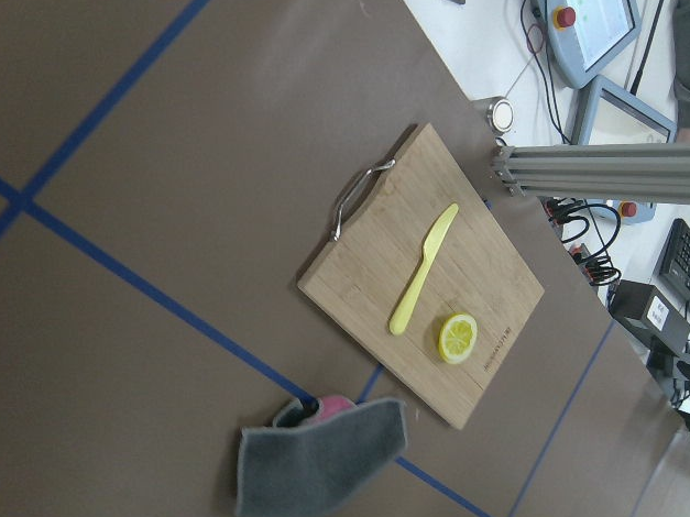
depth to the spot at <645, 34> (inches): 42
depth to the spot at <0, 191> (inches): 16
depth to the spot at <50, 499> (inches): 17
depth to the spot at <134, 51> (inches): 18
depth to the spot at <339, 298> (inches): 22
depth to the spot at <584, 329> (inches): 31
